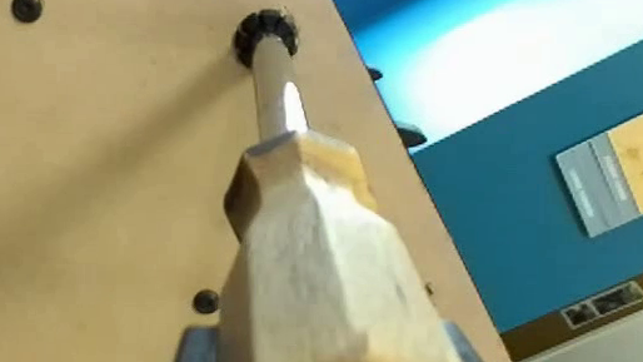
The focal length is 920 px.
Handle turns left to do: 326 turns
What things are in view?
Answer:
A faceted handle on a rod, a tan panel with dark round fasteners, and a wall with a pale rectangular item on it.
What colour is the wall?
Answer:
Blue
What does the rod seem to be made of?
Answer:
The rod seems to be made of shiny metal.
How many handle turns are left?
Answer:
There are 326 turns left to do.
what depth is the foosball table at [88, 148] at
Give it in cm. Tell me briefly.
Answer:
Maybe 44.0 centimetres.
